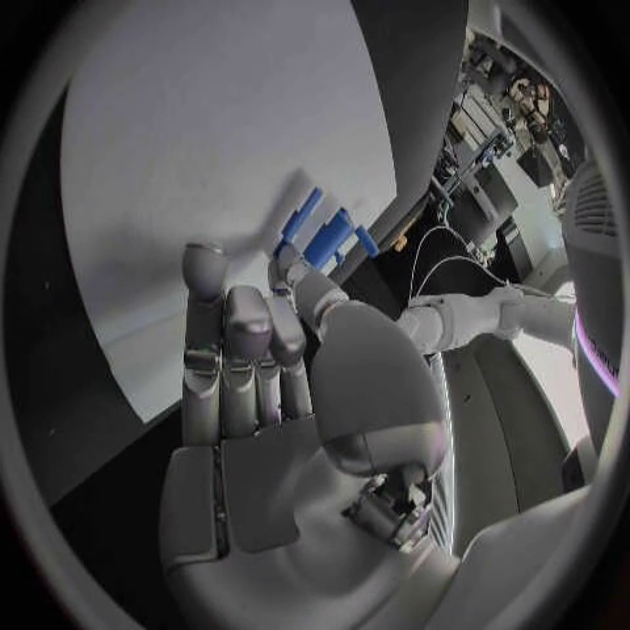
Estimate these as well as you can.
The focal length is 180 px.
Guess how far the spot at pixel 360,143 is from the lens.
Roughly 0.111 m
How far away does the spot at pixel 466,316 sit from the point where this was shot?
Roughly 0.316 m
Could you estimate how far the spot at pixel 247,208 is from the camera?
Roughly 0.095 m
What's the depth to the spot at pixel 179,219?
Roughly 0.066 m
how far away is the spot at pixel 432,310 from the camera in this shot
Roughly 0.344 m
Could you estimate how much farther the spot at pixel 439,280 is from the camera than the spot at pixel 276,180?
Roughly 2.284 m
